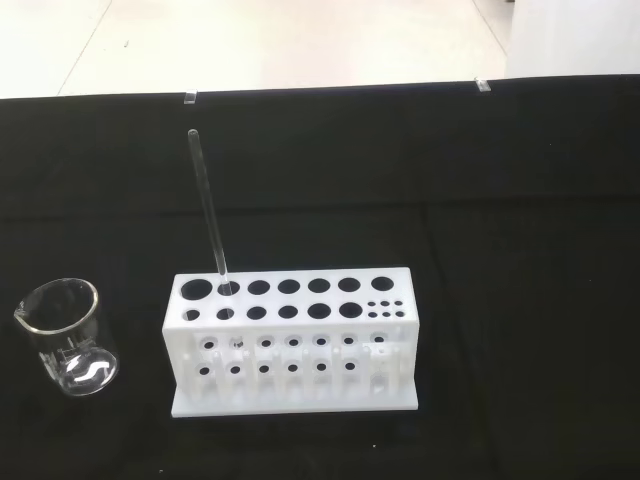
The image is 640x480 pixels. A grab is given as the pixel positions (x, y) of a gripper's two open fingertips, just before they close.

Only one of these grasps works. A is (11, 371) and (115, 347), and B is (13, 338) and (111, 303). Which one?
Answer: B

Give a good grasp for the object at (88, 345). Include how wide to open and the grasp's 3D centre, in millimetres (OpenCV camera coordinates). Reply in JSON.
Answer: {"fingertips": [[14, 348], [114, 307]], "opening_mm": 90, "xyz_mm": [-237, 80, 568]}

